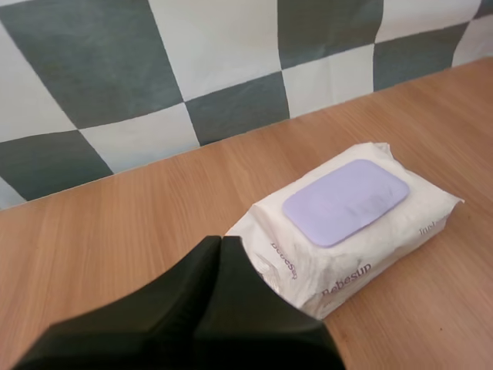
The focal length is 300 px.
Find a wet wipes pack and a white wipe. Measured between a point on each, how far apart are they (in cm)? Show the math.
Wet wipes pack: pixel (326, 233), depth ≈ 25.5 cm
White wipe: pixel (316, 277), depth ≈ 24.0 cm
Difference in the image plane ≈ 3.5 cm
Depth difference = 25.5 − 24.0 = 1.5 cm
Total distance = √(difference in the image plane² + depth difference²) = √(3.5² + 1.5²) = 3.8 cm
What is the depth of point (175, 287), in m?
0.08
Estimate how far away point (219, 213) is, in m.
0.39
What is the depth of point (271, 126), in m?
0.50
